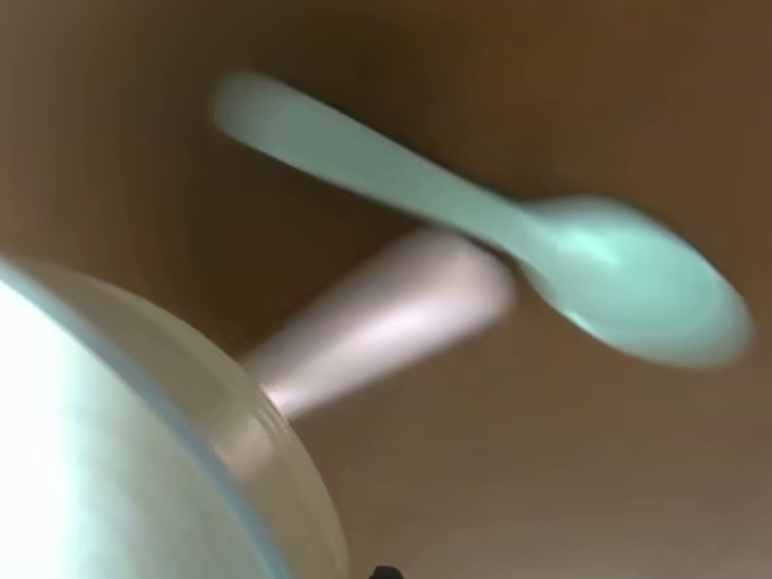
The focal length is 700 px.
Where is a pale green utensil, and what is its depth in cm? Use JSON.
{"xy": [631, 284], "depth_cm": 19.9}
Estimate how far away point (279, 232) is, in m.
0.23
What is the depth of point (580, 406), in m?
0.20
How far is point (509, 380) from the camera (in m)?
0.21
